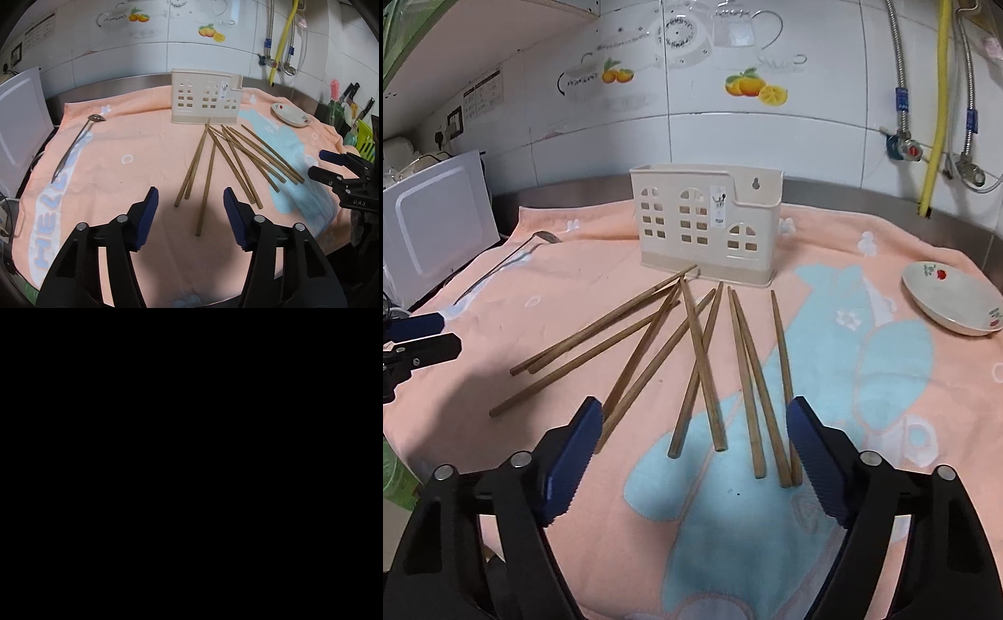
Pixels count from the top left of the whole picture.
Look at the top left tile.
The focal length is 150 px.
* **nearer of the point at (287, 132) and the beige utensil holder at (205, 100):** The beige utensil holder at (205, 100)
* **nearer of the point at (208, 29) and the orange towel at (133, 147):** The orange towel at (133, 147)
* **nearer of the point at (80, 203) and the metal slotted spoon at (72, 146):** The point at (80, 203)
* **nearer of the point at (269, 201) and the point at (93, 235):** The point at (93, 235)
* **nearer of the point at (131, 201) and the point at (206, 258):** The point at (206, 258)
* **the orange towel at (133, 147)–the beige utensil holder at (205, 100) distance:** 8.3 inches
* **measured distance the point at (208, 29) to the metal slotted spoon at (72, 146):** 21.1 inches
